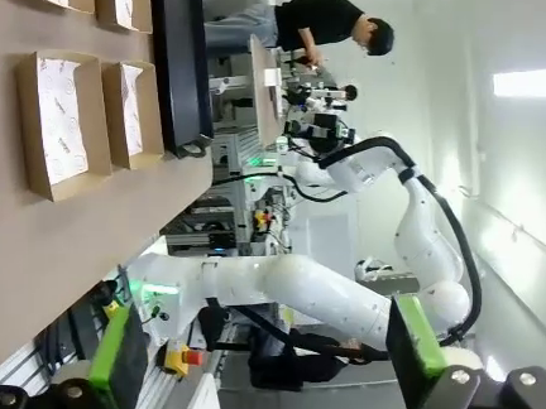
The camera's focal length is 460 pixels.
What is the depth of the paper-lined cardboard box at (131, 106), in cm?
66.4
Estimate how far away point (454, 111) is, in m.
4.35
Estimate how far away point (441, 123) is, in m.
4.52
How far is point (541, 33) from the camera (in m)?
2.52
